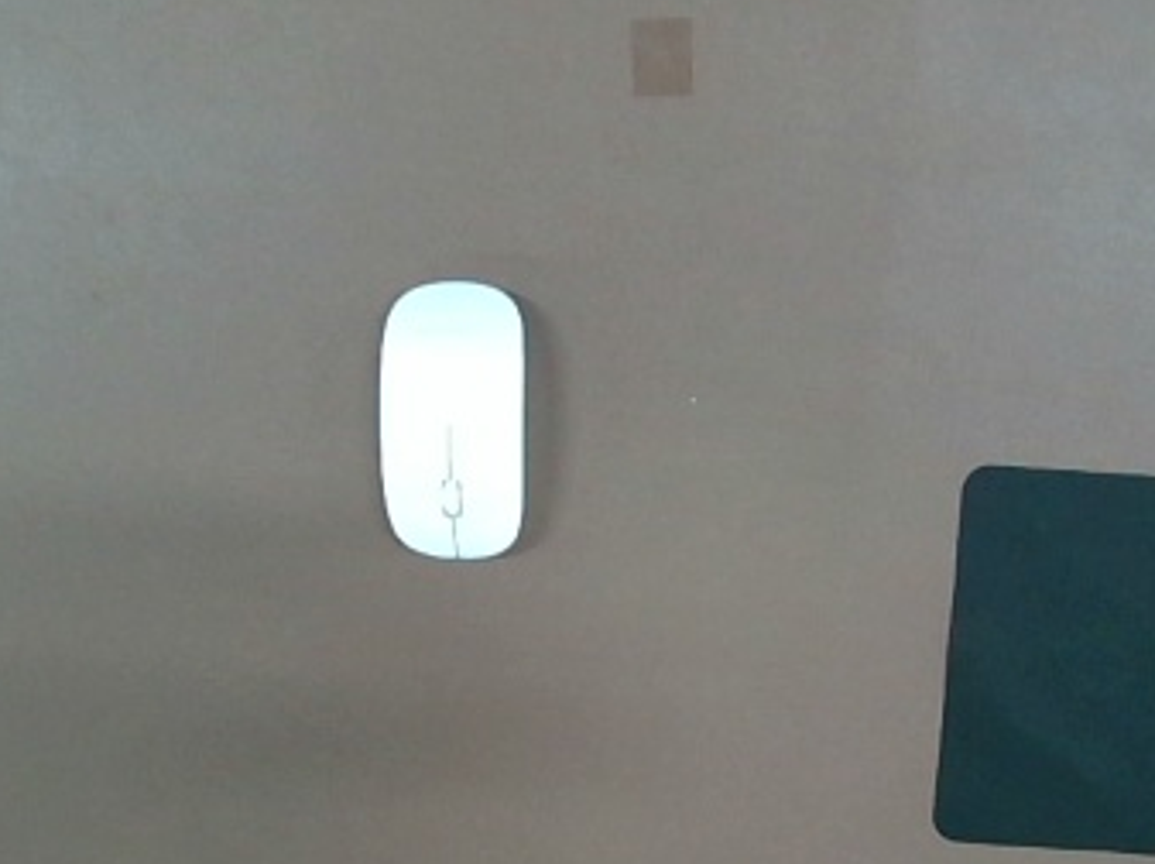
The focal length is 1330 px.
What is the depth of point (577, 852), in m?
0.578
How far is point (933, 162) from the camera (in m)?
0.533
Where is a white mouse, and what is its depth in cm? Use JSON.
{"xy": [457, 341], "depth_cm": 53.6}
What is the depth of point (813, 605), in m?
0.560
